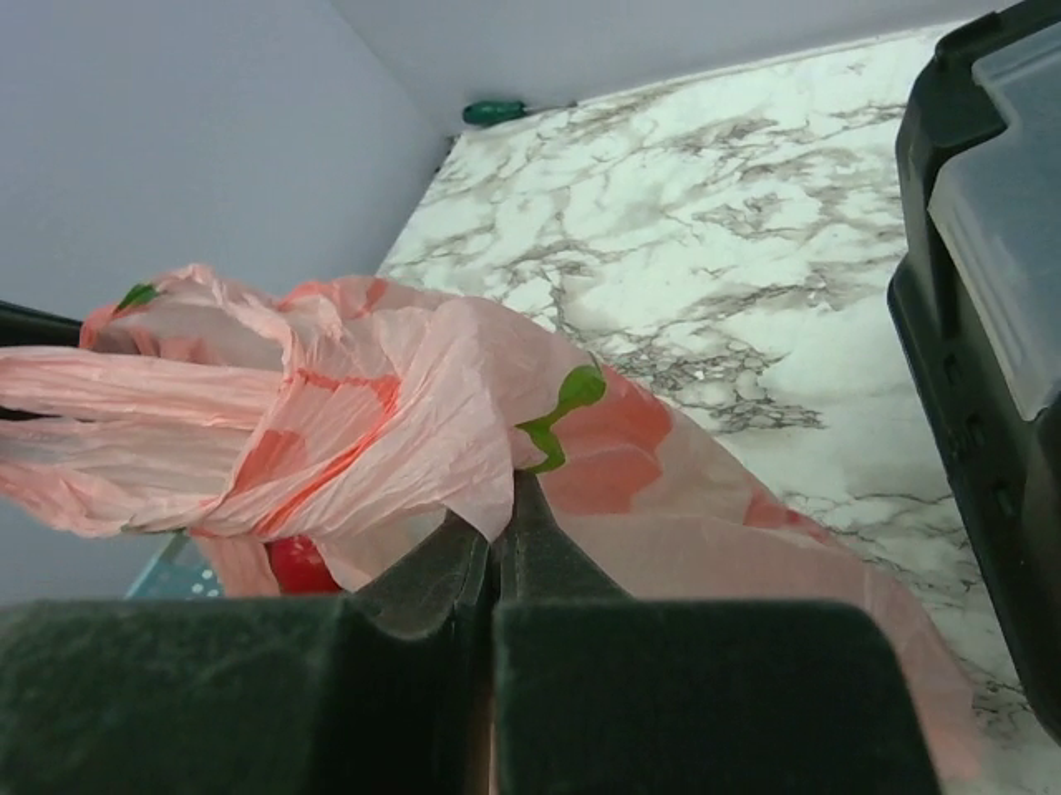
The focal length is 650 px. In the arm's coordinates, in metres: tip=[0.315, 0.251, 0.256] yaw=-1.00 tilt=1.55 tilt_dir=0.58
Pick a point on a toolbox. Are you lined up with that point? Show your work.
Toolbox: pixel (995, 249)
Where the gripper would land if it went straight down: (508, 487)
Gap right in the picture ≈ 0.113 m
Gap up in the picture ≈ 0.040 m
Picture right, in the arm's axes = (cos(yaw), sin(yaw)) = (cos(-1.00), sin(-1.00)) = (0.540, -0.841)
Picture up, in the arm's axes = (-sin(yaw), cos(yaw)) = (0.841, 0.540)
Move = gap right × picture right + gap up × picture up = 0.113 × (0.540, -0.841) + 0.040 × (0.841, 0.540) = (0.095, -0.073) m
Target = tip + move = (0.315, 0.251) + (0.095, -0.073) = (0.410, 0.178) m
Length of the move = √(0.095² + (-0.073)²) = 0.120 m
Lined up (within 0.02 m)? 0.120 ≥ 0.02, so no
